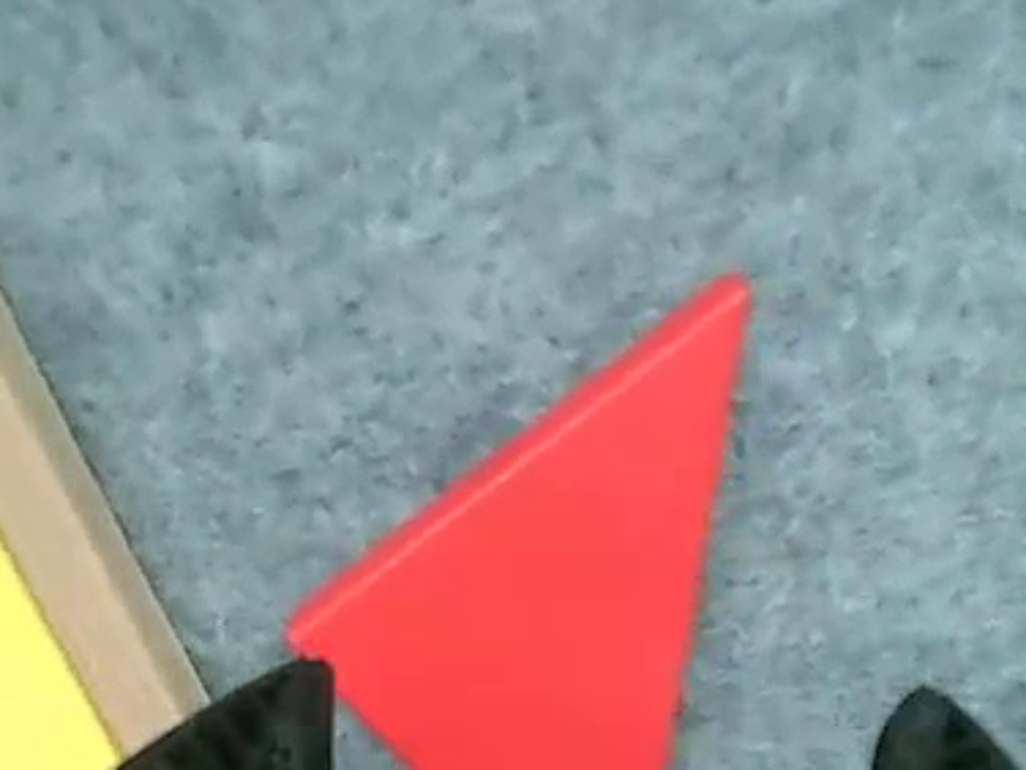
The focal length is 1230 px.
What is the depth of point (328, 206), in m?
0.140
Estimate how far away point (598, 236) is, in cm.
13.9
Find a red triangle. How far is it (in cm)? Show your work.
Location: (508, 640)
Endpoints: (353, 565), (692, 625)
Size in the image = √((692 − 353)² + (625 − 565)²) = 344 px
Physical size ≈ 4.1 cm
Distance = focal length × physical size / size in the image = 1230 × 4.1 / 344 = 14.7 cm
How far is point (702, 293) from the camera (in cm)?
13.8
